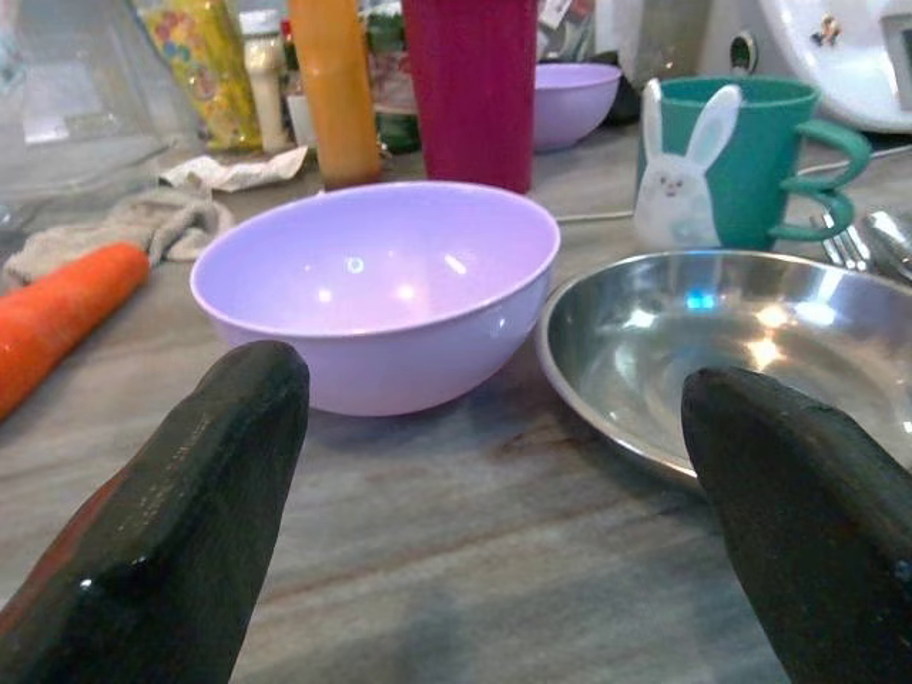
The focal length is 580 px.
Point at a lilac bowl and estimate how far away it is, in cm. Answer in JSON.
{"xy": [378, 292], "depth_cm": 27.2}
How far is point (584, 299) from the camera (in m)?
0.238
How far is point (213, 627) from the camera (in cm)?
6.6
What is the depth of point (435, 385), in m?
0.182
